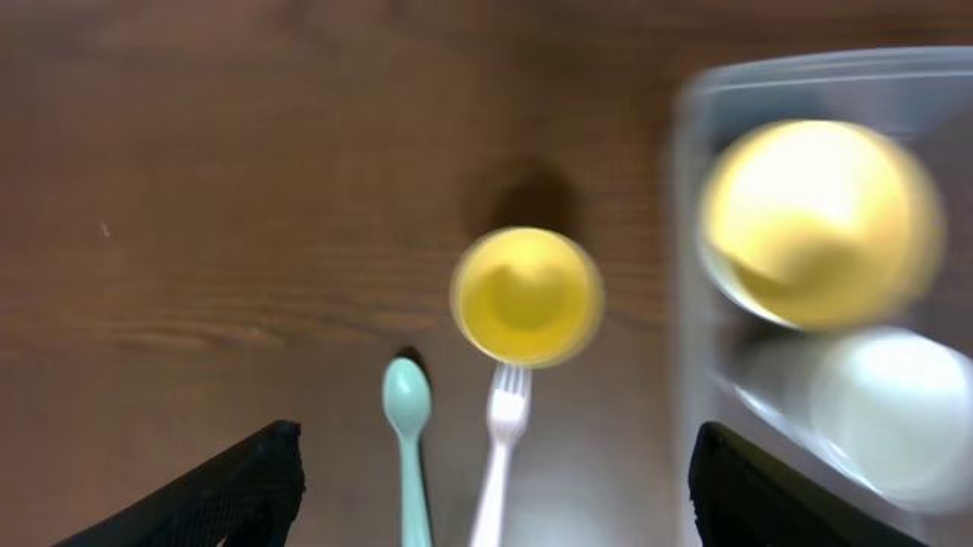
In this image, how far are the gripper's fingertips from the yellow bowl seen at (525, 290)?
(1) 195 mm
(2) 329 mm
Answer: 1
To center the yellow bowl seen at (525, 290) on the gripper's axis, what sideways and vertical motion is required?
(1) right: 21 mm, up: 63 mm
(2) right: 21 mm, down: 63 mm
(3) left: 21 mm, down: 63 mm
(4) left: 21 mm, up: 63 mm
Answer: 2
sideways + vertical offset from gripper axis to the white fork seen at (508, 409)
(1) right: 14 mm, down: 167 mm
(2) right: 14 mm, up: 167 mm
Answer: 1
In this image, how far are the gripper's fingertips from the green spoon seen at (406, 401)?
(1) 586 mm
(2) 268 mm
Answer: 2
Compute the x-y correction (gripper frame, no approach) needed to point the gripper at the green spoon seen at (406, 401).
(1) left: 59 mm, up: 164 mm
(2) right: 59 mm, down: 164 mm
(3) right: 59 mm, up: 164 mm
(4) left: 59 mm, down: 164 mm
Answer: 4
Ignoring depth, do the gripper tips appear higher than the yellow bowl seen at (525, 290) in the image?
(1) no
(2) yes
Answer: 1
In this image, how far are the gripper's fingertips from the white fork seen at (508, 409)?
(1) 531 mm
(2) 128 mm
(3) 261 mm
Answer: 3
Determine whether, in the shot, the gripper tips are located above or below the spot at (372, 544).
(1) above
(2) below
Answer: 1
